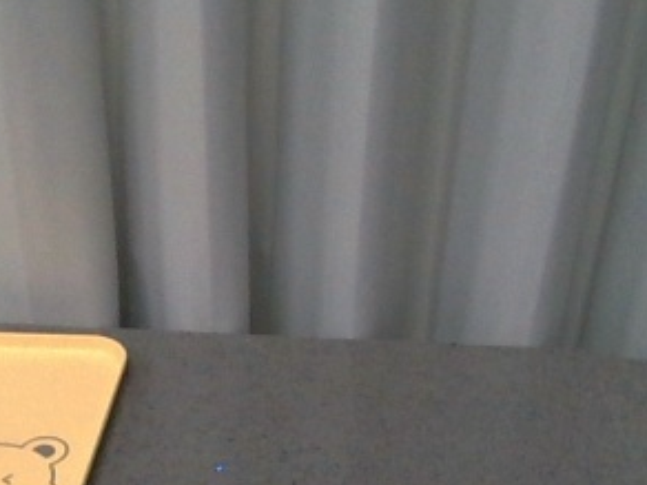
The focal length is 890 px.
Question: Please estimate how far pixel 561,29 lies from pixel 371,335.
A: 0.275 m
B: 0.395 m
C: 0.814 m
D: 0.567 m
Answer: A: 0.275 m

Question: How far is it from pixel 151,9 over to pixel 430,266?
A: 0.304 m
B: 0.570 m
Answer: A: 0.304 m

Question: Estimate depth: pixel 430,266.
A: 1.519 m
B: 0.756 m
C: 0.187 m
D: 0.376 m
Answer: B: 0.756 m

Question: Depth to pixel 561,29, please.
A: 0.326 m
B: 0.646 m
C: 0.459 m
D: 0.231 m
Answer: B: 0.646 m

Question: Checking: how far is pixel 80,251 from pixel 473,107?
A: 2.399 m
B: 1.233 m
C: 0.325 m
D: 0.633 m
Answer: C: 0.325 m

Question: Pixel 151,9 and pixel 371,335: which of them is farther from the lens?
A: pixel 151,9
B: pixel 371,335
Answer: B: pixel 371,335

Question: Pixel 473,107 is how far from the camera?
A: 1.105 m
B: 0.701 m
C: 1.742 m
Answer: B: 0.701 m

